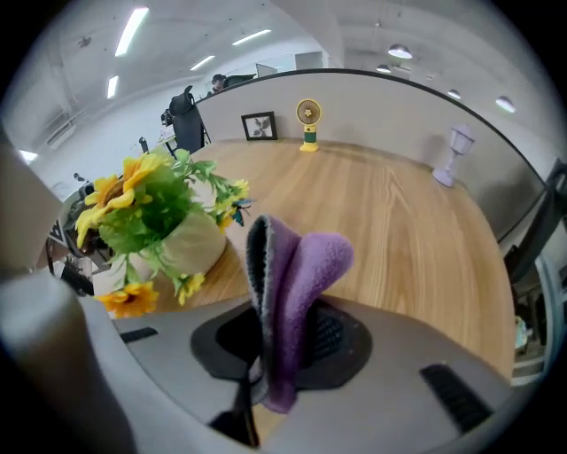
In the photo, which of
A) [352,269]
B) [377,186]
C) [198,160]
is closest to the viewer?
[352,269]

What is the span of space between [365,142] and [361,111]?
10.7 centimetres

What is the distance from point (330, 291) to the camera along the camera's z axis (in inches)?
5.45

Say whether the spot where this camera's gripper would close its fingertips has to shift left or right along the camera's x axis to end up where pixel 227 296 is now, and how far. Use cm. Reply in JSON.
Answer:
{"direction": "left", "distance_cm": 6.2}

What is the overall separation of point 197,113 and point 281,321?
1083mm

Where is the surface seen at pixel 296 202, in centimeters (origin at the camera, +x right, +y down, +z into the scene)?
(2.3, -3.8, 23.7)

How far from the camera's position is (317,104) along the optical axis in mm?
280

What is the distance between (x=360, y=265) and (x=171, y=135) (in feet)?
12.352

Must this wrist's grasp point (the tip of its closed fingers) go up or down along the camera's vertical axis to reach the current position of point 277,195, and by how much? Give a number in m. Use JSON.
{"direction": "up", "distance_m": 0.108}

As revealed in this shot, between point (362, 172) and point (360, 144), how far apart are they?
205mm

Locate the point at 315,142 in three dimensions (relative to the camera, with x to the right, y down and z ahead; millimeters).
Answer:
(101, -258, 378)

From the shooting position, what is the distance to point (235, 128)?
54.1cm

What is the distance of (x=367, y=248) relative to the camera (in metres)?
0.166

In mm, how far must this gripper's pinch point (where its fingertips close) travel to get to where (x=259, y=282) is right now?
39

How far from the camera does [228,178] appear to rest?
12.81 inches

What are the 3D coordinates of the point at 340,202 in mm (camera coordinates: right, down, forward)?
(102, -38, 227)

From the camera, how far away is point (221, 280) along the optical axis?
15.8cm

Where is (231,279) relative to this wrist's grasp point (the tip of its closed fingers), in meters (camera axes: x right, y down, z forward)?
(-0.060, 0.019, 0.052)

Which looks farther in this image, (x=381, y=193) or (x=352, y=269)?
(x=381, y=193)

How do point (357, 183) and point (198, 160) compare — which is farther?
point (198, 160)

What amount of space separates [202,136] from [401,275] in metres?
1.093

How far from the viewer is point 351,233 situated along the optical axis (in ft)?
0.604

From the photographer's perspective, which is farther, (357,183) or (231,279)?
(357,183)

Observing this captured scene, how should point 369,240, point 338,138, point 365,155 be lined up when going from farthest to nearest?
1. point 338,138
2. point 365,155
3. point 369,240

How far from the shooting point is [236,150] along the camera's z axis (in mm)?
469

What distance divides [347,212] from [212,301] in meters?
0.238

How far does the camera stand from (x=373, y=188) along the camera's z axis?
0.245m
